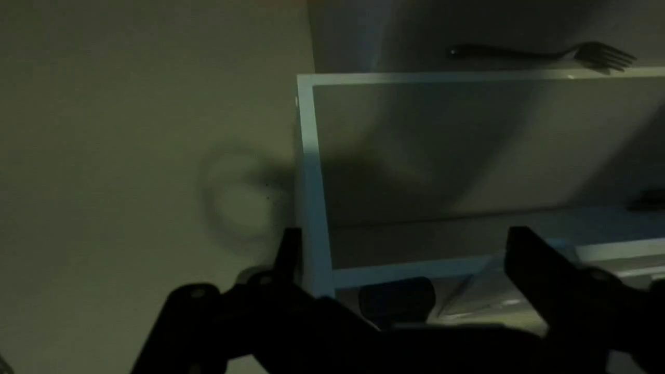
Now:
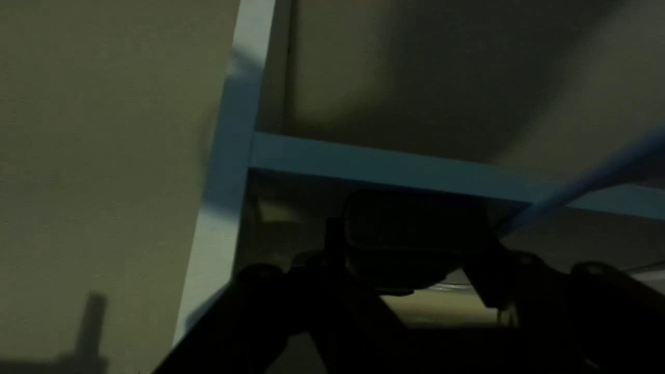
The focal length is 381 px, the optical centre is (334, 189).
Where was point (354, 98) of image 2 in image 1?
[355, 192]
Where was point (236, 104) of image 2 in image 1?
[320, 259]
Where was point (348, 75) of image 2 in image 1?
[349, 180]
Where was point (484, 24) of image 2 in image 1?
[434, 139]
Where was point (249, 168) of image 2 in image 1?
[334, 288]
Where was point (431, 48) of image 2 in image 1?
[403, 156]
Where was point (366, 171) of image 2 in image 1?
[389, 278]
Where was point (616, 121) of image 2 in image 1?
[548, 168]
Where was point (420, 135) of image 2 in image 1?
[408, 203]
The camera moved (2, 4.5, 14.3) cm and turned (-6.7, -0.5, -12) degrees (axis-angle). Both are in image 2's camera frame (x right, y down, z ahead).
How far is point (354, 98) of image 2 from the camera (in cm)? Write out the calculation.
Same point in image 1: (355, 192)
Lens distortion: small
Corrected for the turn = (355, 192) rotated by (6.7, 0.5, 12) degrees = (362, 152)
Parallax in y = 152 - 98 = 54 px
Pixels from centre = 152 - 189 = -37 px
Depth = (focal length * move down - pixels from centre * move ahead) / parallax = (381 * 4.5 - (-37) * 14.3) / 54 = (1714.5 - (-529.1)) / 54 = 2243.6 / 54 = 41.5 cm
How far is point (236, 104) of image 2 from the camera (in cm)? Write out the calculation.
Same point in image 1: (320, 259)
Lens distortion: small
Corrected for the turn = (320, 259) rotated by (6.7, 0.5, 12) degrees = (314, 210)
Parallax in y = 210 - 104 = 106 px
Pixels from centre = 210 - 189 = 21 px
Depth = (focal length * move down - pixels from centre * move ahead) / parallax = (381 * 4.5 - 21 * 14.3) / 106 = (1714.5 - 300.3) / 106 = 1414.2 / 106 = 13.3 cm
